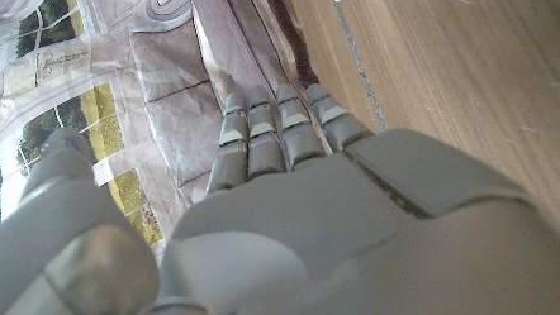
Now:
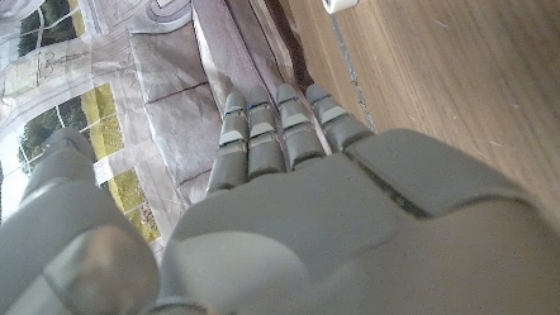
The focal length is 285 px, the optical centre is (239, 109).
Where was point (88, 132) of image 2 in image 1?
[87, 133]
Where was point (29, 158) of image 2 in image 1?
[28, 160]
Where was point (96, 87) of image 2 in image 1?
[96, 87]
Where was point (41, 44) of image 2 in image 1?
[39, 45]
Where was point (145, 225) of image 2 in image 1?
[146, 227]
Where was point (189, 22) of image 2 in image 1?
[189, 19]
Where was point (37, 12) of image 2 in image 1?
[35, 12]
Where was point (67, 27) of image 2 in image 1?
[66, 27]
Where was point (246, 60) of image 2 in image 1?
[248, 57]
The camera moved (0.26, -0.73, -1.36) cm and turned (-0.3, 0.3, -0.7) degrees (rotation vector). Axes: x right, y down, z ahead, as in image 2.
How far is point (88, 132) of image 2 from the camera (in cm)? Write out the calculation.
Match in image 1: (87, 133)
Lens distortion: small
Without the rotation = (87, 133) rotated by (0.3, -0.3, 0.7) degrees = (85, 130)
Disparity in x = 85 − 88 = -3 px, too small to triangulate
Estimated depth ≈ 60.2 cm
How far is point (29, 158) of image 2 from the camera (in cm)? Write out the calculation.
Match in image 1: (28, 160)
Lens distortion: small
Without the rotation = (28, 160) rotated by (0.3, -0.3, 0.7) degrees = (25, 156)
Disparity in x = 25 − 29 = -4 px, too small to triangulate
Estimated depth ≈ 63.9 cm
